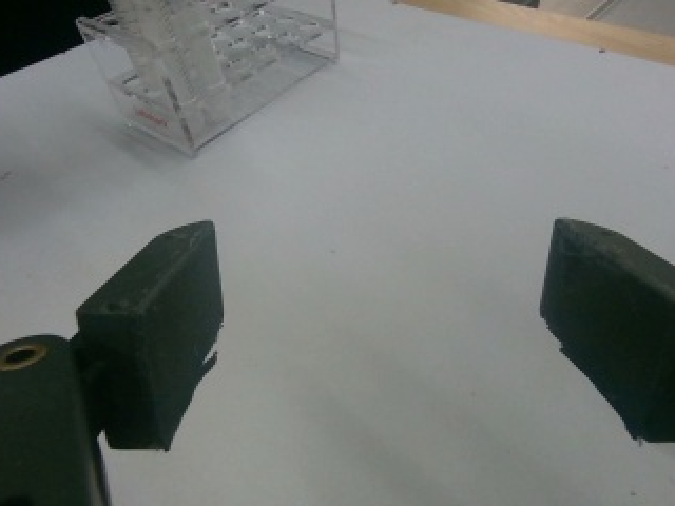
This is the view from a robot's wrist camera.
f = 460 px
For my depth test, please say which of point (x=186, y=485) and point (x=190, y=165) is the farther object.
point (x=190, y=165)

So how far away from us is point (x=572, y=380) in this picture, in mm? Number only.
180

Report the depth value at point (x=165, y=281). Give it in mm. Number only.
76

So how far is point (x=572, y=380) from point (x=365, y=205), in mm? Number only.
135

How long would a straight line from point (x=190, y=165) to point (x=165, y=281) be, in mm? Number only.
239

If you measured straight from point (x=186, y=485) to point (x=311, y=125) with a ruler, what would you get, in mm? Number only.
231

